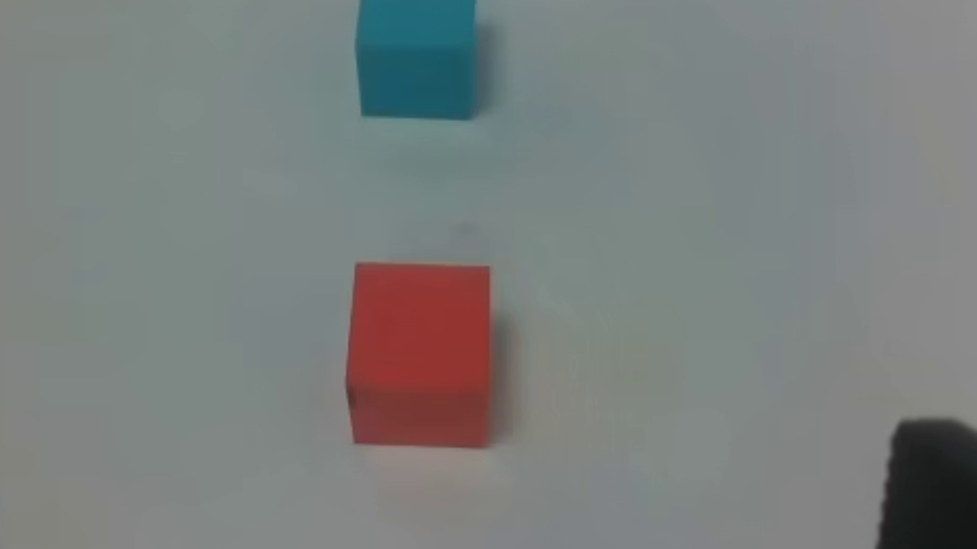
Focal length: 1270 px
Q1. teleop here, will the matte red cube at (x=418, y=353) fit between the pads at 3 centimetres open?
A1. No

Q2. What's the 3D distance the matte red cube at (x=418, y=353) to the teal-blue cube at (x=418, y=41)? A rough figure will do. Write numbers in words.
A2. Twelve centimetres

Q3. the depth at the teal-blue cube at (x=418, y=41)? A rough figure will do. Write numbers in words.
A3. Forty-three centimetres

